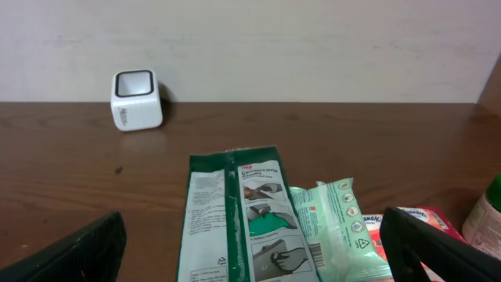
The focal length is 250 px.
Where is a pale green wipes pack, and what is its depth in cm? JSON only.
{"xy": [348, 262], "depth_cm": 22.5}
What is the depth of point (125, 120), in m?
0.477
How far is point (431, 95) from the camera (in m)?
0.602
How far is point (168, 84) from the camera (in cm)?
59.0
